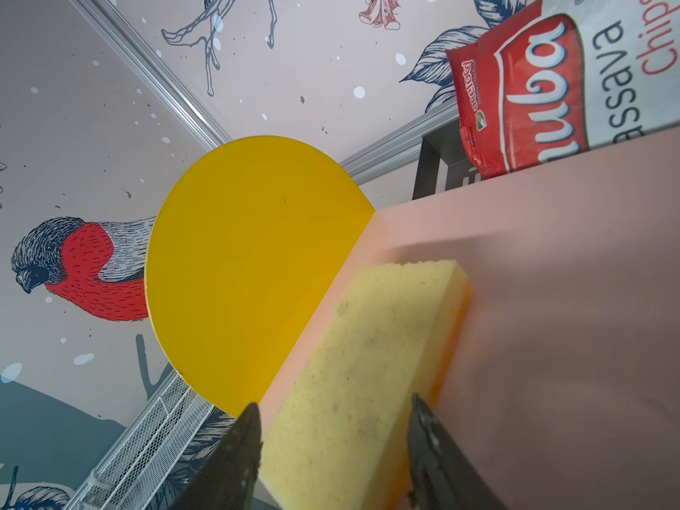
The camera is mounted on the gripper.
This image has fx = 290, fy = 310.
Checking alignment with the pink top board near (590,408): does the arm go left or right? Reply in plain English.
With the gripper as reference, the pink top board near (590,408) sits to the right.
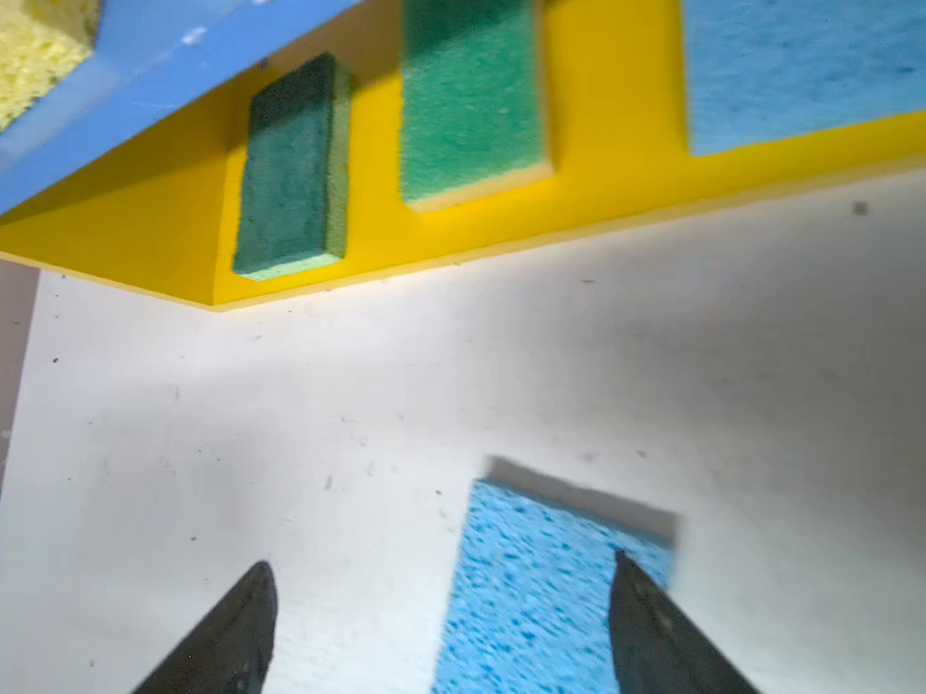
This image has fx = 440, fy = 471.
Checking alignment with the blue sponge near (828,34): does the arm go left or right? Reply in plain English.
With the gripper as reference, the blue sponge near (828,34) sits to the right.
